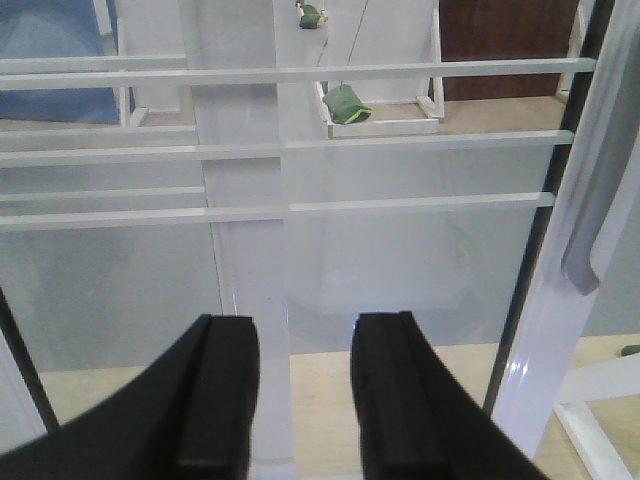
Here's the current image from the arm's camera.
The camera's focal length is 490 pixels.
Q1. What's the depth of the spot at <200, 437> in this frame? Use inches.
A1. 3.1 in

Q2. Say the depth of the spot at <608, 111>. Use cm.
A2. 45.4 cm

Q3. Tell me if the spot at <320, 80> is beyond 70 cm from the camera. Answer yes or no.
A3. No

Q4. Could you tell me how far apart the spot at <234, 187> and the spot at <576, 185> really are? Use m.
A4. 0.341 m

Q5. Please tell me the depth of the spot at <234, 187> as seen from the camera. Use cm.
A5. 50.3 cm

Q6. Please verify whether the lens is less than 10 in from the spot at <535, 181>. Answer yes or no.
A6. No

